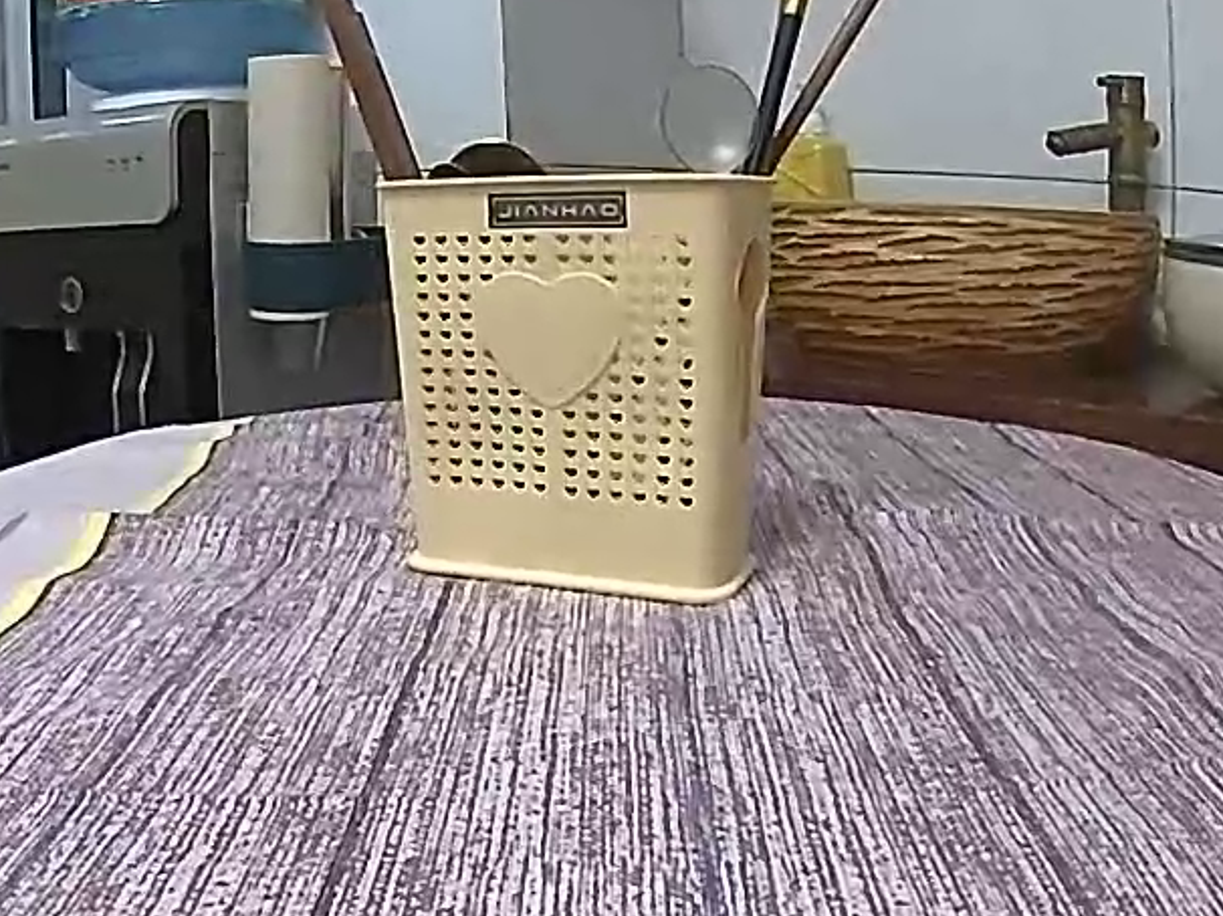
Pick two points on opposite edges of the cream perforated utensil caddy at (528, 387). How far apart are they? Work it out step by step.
True size ≈ 13.6 cm
Edge pixels: (402, 387), (757, 387)
Apparent size = 757 - 402 = 355 px
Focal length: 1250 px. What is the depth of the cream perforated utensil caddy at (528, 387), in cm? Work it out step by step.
Distance from the camera = focal length · true size / apparent size = 1250 · 13.6 / 355 = 47.9 cm
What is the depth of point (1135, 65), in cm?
112.0
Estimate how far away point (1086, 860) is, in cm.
26.3
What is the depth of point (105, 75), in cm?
111.3
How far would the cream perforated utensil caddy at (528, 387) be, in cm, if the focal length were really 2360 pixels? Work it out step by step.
Distance from the camera = focal length · true size / apparent size = 2360 · 13.6 / 355 = 90.4 cm
